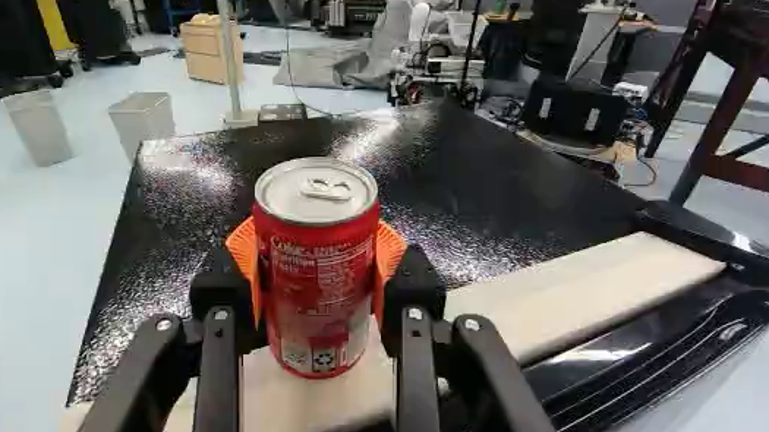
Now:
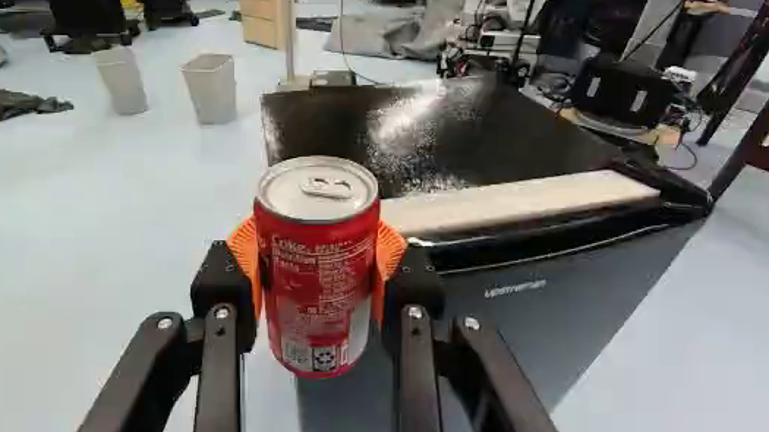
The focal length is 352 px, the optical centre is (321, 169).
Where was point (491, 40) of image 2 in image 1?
[438, 66]
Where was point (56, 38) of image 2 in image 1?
out of view
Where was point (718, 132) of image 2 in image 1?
[662, 144]
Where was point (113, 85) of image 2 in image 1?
[28, 133]
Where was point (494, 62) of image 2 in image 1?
[443, 87]
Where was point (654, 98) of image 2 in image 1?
[606, 116]
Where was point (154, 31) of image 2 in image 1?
[89, 71]
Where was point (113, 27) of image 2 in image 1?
[41, 69]
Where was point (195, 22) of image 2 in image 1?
[136, 61]
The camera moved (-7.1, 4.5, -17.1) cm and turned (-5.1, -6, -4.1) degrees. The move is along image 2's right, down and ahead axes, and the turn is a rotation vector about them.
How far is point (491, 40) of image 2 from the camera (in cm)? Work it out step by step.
In image 1: (438, 66)
Lens distortion: small
Corrected for the turn = (438, 66) rotated by (5.1, 6, 4.1) degrees = (494, 36)
Disparity in y = 36 - 40 = -4 px, too small to triangulate
Depth by eye: about 224.1 cm
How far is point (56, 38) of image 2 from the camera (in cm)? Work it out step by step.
In image 1: out of view, so can't triangulate
Depth by eye: about 412.0 cm
